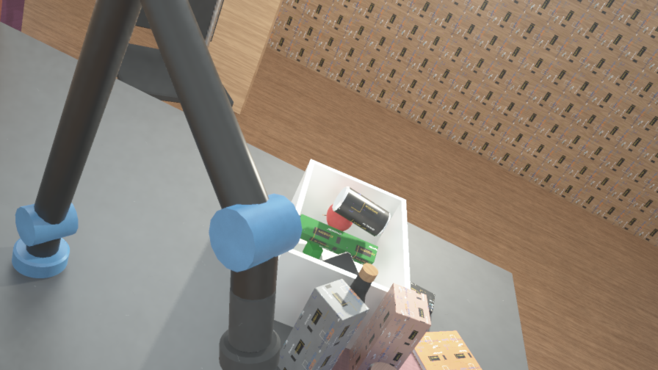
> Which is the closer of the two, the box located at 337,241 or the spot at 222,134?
The spot at 222,134.
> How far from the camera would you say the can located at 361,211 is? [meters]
About 1.170 metres.
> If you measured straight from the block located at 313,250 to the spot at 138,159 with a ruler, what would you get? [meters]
About 0.494 metres.
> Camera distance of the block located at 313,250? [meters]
About 1.215 metres.
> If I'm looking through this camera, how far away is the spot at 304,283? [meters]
About 0.992 metres.
